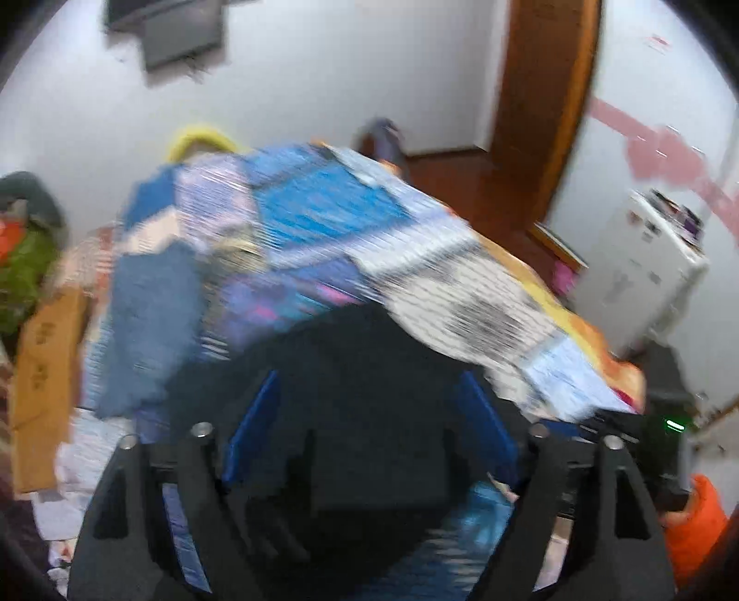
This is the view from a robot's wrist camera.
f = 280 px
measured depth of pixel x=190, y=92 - 87 cm.
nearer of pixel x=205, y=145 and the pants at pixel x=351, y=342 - The pants at pixel x=351, y=342.
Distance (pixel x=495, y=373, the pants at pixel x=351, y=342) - 18 cm.
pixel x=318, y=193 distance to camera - 56 cm.
